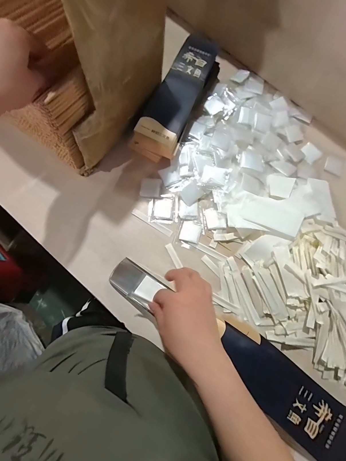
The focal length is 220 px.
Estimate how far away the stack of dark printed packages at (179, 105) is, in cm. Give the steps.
Edge pixels: (202, 37), (146, 157)
True span ≈ 28.1 cm
Span in pixels = √((202 − 146)² + (157 − 37)²) = 132 px
Depth = focal length × true span ÷ span in pixels = 220 × 28.1 ÷ 132 = 46.8 cm
